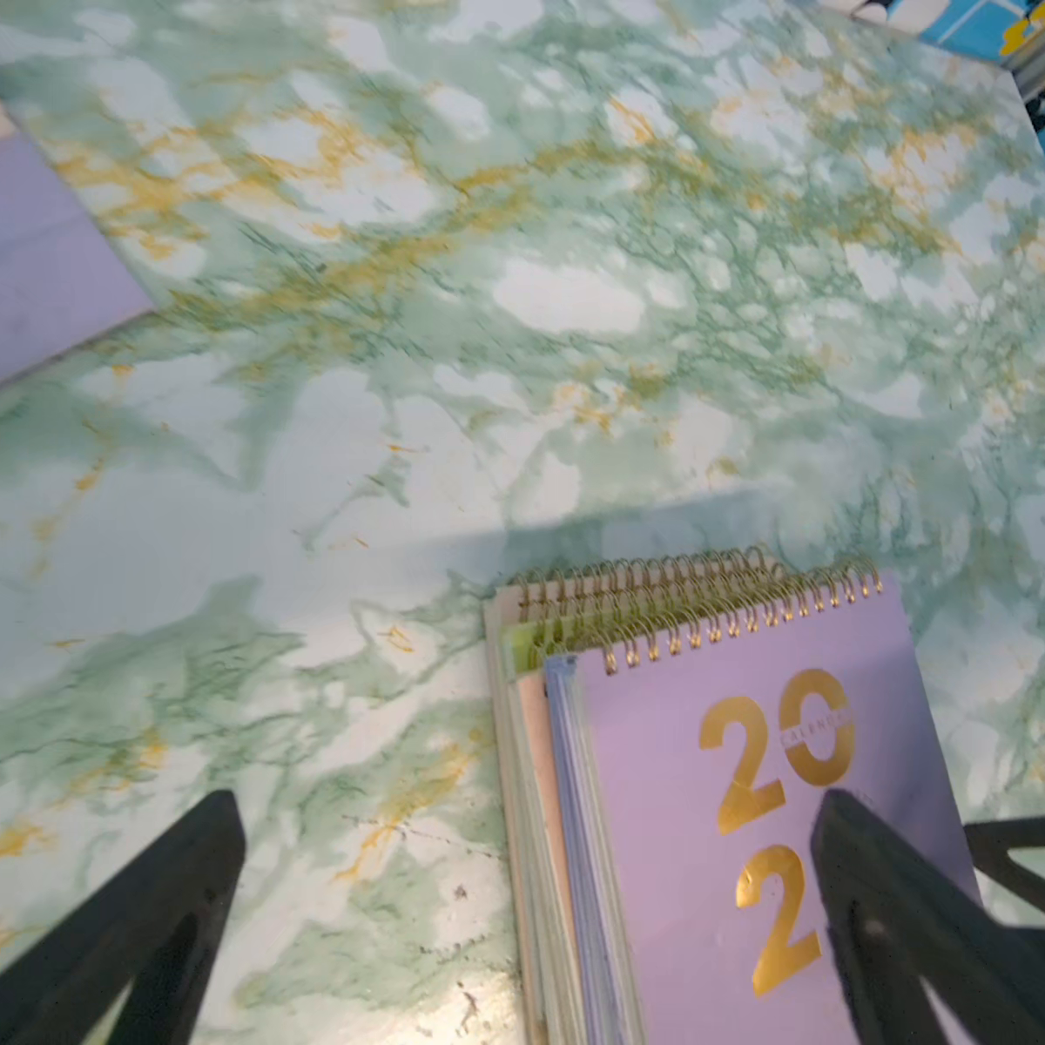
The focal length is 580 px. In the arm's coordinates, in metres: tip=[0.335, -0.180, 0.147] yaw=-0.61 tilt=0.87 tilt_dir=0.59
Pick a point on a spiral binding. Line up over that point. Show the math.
Spiral binding: pixel (602, 615)
Where the gripper would land: (372, 755)
Error right in the image ≈ 0.082 m
Error up in the image ≈ 0.048 m
Image right, in the arm's axes = (cos(yaw), sin(yaw)) = (cos(-0.61), sin(-0.61)) = (0.820, -0.573)
Image up, in the arm's axes = (-sin(yaw), cos(yaw)) = (0.573, 0.820)
Move = error right × image right + error up × image up = 0.082 × (0.820, -0.573) + 0.048 × (0.573, 0.820) = (0.095, -0.008) m
Target = tip + move = (0.335, -0.180) + (0.095, -0.008) = (0.430, -0.188) m
Length of the move = √(0.095² + (-0.008)²) = 0.095 m
Lined up to begin with (within 0.02 m)? 0.095 ≥ 0.02, so no
